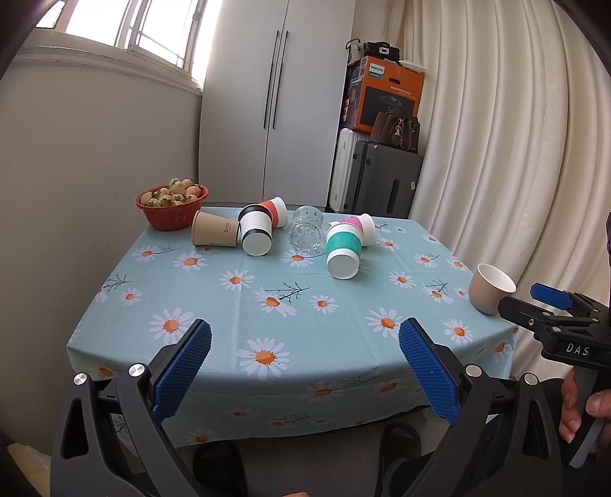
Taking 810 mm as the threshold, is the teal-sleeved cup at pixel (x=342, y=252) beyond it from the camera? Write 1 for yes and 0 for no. 0
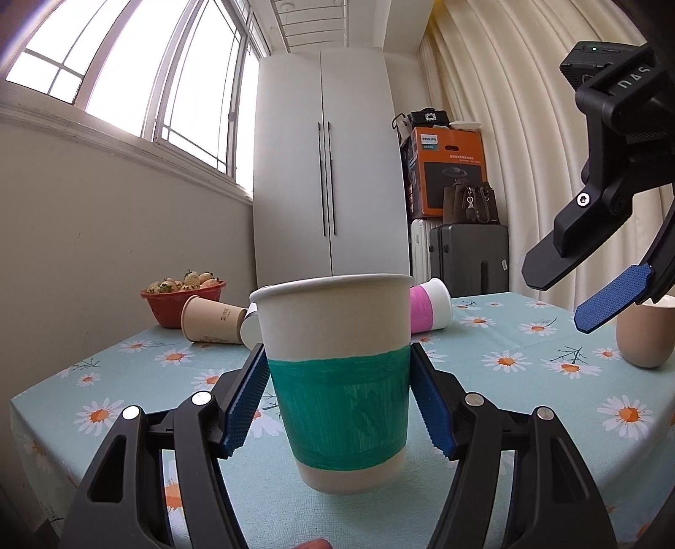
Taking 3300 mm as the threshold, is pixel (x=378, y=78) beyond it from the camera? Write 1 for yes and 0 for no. 0
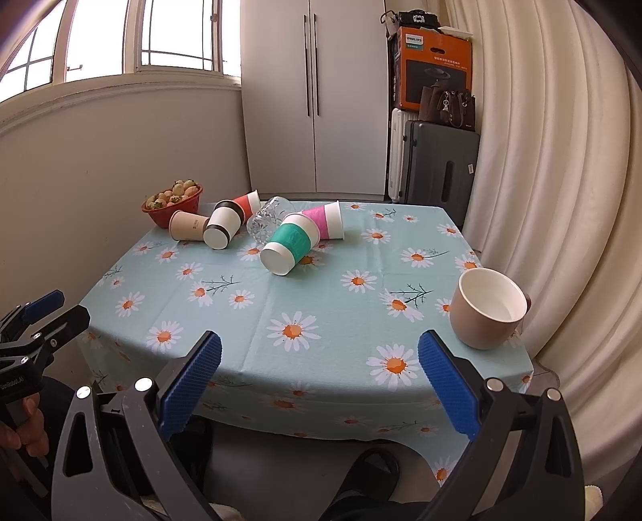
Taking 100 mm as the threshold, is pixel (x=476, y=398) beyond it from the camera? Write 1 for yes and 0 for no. 0
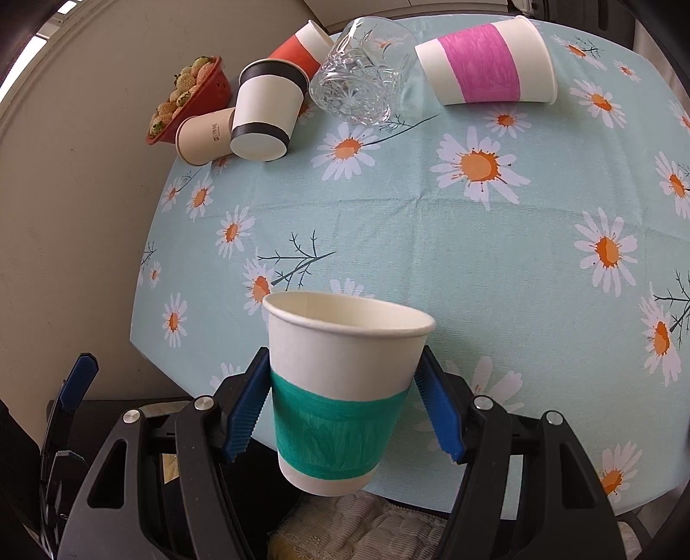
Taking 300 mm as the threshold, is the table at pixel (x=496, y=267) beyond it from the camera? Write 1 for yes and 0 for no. 0
